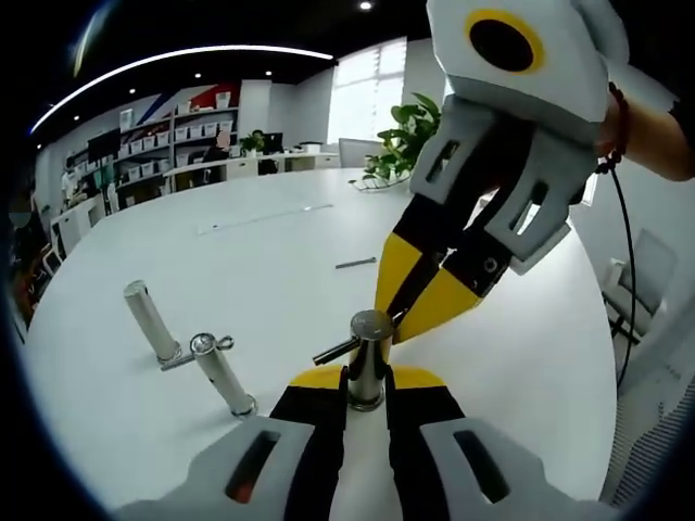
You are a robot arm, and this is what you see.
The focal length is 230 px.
Q1. How far is the upright metal pin at (369, 352) away from point (384, 127)?
A1. 3.625 m

Q2. So how far away from us is the fitted pin at (222, 379) in this picture?
A2. 0.082 m

Q3. Of point (209, 98) and the upright metal pin at (369, 352), which is a longer way from the camera?
A3. Point (209, 98)

Q4. Point (200, 183) farther than point (374, 150) by?
A4. 1.810 m

Q5. Estimate the camera's range to point (470, 292).
A5. 0.083 m

Q6. Which one's further back, point (384, 127) or point (428, 186)?
A6. Point (384, 127)

Q7. Please tell me the depth of point (420, 315) as seen from the camera.
A7. 0.097 m

Q8. Taking depth into account, what's the distance between the fitted pin at (222, 379) and point (428, 186)?
A8. 0.131 m

